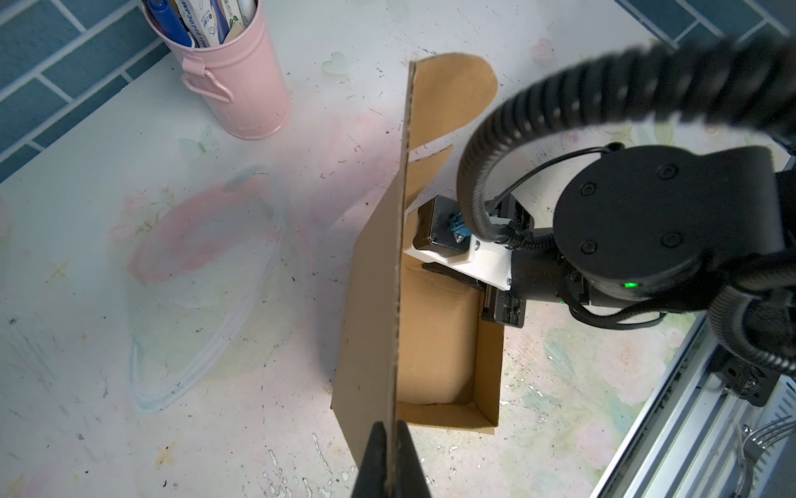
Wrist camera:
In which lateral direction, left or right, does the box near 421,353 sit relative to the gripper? Right, as far as I can tell.
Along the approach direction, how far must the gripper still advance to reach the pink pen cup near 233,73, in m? The pink pen cup near 233,73: 0.248m.
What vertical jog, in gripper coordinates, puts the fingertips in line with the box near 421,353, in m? The TCP, moving up or down in the gripper frame to center on the box near 421,353, needs to go 0.135m down.
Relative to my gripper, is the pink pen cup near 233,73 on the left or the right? Left, as far as I can tell.
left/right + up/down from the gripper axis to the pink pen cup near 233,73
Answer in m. The gripper should go 0.138m to the left and 0.125m up.
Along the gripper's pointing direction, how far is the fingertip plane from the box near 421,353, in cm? Estimated 18.7cm.
